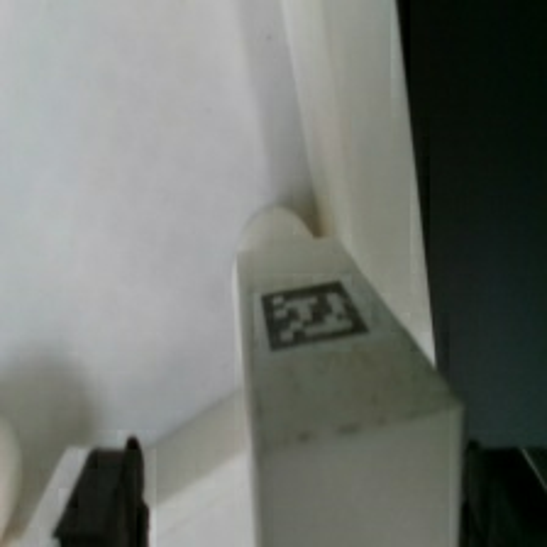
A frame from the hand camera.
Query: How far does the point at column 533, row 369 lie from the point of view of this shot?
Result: 0.17 m
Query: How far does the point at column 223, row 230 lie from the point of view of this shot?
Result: 0.14 m
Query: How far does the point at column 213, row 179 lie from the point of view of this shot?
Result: 0.13 m
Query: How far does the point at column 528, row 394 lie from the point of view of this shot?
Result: 0.17 m
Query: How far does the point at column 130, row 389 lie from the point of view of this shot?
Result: 0.14 m
